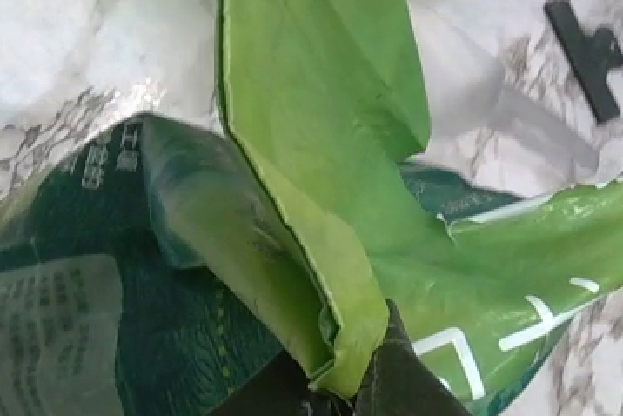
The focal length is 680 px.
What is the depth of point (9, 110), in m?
0.280
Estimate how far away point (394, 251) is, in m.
0.165
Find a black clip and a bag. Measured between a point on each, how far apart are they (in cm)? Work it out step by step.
Black clip: at (587, 56), depth ≈ 52.3 cm
Bag: at (324, 117), depth ≈ 13.8 cm
Gap across the image ≈ 20.0 cm
Depth gap = 52.3 − 13.8 = 38.5 cm
Total distance = √(gap across the image² + depth gap²) = √(20.0² + 38.5²) = 43.4 cm
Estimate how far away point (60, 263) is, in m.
0.153
